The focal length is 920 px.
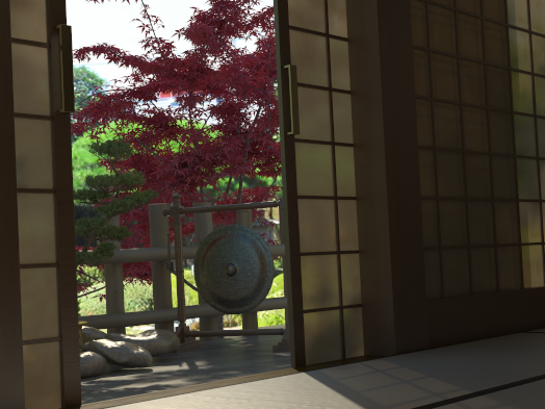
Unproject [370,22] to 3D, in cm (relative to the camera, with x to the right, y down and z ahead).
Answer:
(45, -84, 423)

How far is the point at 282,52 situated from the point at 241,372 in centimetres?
169

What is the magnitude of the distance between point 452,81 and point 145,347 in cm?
233

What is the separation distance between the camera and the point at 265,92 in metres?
7.80

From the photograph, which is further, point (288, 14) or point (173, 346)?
point (173, 346)

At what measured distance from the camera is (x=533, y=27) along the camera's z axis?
17.6 feet

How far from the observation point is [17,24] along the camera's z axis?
10.5ft

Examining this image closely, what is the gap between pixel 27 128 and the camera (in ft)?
10.5

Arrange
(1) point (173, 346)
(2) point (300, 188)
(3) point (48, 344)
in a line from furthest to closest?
(1) point (173, 346) > (2) point (300, 188) > (3) point (48, 344)

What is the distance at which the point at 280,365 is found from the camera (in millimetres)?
4929

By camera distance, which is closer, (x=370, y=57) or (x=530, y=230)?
(x=370, y=57)

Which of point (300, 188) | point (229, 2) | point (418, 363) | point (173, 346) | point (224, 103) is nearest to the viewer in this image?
point (418, 363)

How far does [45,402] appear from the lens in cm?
315

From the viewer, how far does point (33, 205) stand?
318cm

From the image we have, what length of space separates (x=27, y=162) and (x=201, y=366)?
2248mm

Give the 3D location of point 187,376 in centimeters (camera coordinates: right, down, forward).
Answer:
(-42, 87, 473)

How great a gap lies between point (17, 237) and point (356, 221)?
5.95 ft

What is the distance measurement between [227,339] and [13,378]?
13.4 feet

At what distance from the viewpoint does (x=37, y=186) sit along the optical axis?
3.20 meters

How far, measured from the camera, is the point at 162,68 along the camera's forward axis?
8.08 m

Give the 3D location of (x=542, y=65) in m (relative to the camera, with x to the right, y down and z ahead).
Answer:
(1.61, -0.84, 5.41)

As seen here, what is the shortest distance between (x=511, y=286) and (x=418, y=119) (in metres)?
1.16

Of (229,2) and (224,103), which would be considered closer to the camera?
(229,2)
